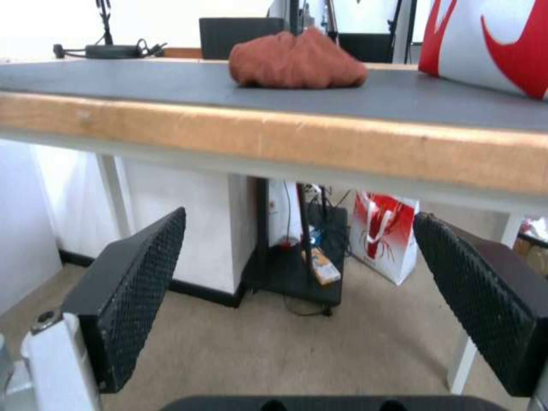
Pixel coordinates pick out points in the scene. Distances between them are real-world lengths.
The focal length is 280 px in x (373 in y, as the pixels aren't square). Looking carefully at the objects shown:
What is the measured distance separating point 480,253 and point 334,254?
1.242m

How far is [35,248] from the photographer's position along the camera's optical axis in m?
1.214

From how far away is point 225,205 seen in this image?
1021mm

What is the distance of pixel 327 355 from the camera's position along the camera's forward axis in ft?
3.312

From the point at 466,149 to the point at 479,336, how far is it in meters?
0.107

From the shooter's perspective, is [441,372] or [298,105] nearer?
[298,105]

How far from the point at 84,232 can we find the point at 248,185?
796mm

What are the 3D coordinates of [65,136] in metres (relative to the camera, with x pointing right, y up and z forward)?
(-0.196, 0.051, 0.259)

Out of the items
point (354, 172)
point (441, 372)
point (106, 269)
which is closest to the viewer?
point (106, 269)

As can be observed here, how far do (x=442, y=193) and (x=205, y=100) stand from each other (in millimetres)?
186

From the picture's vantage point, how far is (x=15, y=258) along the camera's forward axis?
1146 millimetres

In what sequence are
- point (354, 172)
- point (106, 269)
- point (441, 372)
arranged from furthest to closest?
point (441, 372), point (354, 172), point (106, 269)

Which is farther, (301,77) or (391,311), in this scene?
(391,311)

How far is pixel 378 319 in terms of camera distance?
113.5cm

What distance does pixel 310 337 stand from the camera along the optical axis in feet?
3.513

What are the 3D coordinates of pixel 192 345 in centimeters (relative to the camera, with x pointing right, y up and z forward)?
(-30.6, -38.2, 103.6)

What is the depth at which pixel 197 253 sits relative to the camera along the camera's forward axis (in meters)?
1.138

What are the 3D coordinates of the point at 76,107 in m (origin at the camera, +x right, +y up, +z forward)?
(-0.177, 0.068, 0.246)

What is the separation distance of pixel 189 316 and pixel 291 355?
43.6cm

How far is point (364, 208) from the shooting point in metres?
1.378

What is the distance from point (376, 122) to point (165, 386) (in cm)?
98.1

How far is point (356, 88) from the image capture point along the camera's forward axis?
0.321m

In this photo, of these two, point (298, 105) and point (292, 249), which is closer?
point (298, 105)
